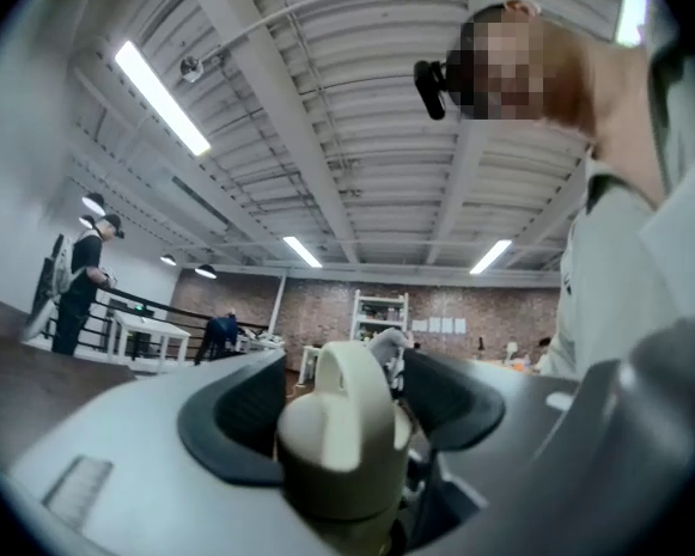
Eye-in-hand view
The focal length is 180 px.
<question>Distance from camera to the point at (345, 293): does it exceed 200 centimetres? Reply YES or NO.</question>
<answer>YES</answer>
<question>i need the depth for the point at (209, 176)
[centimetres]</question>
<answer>199.4 centimetres</answer>
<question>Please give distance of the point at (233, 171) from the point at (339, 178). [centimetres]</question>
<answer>145.7 centimetres</answer>
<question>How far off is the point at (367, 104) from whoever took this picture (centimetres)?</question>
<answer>115.0 centimetres</answer>
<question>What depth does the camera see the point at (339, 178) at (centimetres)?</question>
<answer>202.7 centimetres</answer>
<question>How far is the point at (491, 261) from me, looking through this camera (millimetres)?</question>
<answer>2442 millimetres</answer>
